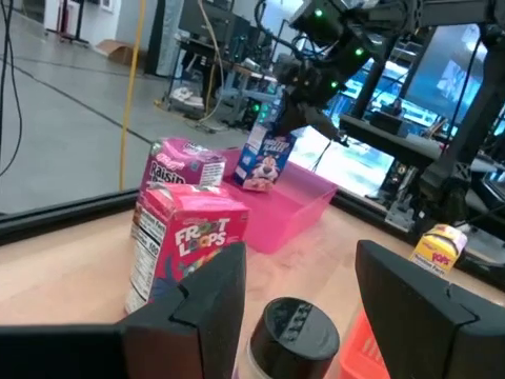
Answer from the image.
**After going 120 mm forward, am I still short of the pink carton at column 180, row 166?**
yes

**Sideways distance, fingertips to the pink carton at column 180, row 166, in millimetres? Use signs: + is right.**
-96

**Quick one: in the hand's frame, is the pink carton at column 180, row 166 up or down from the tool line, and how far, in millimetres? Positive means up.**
-35

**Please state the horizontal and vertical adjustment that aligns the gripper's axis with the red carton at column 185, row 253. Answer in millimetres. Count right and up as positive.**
(-71, -73)

